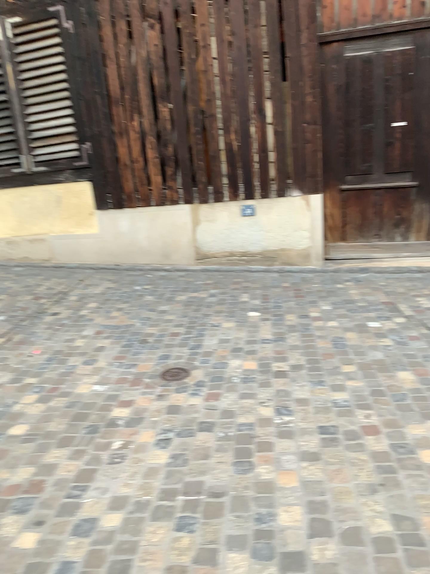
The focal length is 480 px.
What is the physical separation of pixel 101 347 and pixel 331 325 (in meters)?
1.73

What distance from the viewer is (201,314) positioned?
4059mm

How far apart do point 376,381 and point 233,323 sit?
1363 mm

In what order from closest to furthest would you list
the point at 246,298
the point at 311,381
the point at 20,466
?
the point at 20,466, the point at 311,381, the point at 246,298

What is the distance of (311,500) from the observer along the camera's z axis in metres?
1.88

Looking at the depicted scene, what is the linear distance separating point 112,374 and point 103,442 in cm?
74

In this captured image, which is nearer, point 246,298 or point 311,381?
point 311,381

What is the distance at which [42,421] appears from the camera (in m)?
2.62

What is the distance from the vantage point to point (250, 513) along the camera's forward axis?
1.84 m

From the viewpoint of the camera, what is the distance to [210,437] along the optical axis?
2.35 m

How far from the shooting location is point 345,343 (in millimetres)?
3264

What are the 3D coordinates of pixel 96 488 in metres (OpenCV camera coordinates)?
(-0.52, 0.88, 2.06)

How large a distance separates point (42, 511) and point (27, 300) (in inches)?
117

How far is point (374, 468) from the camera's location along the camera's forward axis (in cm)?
202

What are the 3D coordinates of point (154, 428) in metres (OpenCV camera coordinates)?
(-0.32, 0.74, 2.47)

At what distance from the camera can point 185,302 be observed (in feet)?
14.3

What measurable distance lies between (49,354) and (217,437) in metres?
1.66

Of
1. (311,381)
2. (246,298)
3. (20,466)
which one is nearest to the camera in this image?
(20,466)

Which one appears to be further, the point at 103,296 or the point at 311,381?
the point at 103,296

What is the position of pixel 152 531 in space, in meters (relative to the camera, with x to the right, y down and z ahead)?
(-0.24, 0.92, 1.80)

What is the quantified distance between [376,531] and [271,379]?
48.2 inches

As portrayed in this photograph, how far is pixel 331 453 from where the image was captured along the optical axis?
7.03 feet
